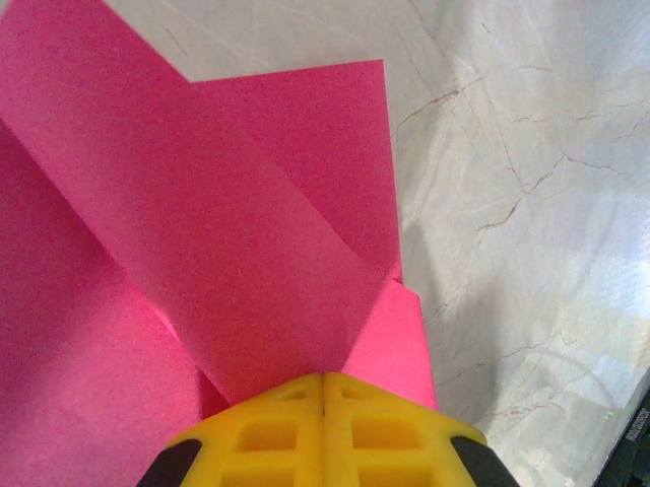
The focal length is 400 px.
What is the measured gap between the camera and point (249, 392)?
0.079 m

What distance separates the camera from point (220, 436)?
6.4 cm

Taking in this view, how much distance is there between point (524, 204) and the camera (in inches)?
5.83

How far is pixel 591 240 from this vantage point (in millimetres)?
202

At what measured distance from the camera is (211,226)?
0.227 ft

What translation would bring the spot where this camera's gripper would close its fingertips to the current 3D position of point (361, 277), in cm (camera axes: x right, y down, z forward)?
(0.9, -2.7, 0.2)

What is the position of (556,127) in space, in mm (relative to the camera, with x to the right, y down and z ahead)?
(93, -46, 155)

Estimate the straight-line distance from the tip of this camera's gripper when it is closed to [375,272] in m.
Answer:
0.032

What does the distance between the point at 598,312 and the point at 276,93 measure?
0.790ft

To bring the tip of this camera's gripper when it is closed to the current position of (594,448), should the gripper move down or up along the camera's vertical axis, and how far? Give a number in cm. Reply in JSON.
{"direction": "down", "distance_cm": 10.8}

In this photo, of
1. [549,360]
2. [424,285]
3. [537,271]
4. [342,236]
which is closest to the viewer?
[342,236]

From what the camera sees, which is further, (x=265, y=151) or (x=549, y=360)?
(x=549, y=360)

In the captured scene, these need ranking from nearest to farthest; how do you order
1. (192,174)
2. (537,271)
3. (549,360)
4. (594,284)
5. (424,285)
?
(192,174), (424,285), (537,271), (549,360), (594,284)

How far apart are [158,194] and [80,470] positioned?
0.045 metres

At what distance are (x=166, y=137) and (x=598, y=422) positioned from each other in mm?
330

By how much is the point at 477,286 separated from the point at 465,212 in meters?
0.029

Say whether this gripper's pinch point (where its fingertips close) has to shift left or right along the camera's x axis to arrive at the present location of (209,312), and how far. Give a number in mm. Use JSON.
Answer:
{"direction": "left", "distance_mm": 20}

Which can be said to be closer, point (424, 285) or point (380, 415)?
point (380, 415)

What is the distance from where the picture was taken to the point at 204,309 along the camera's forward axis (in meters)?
0.071

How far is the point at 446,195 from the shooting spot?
0.378 ft

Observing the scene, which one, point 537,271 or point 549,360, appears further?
point 549,360

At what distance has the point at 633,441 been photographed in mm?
328

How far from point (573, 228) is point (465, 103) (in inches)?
4.22

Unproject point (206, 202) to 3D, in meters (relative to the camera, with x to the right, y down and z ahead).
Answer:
(-0.019, -0.007, 0.068)

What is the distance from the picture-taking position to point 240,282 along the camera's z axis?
0.244ft

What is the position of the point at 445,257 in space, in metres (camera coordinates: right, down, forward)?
(0.038, 0.004, 0.120)

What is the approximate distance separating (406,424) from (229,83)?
6.7 cm
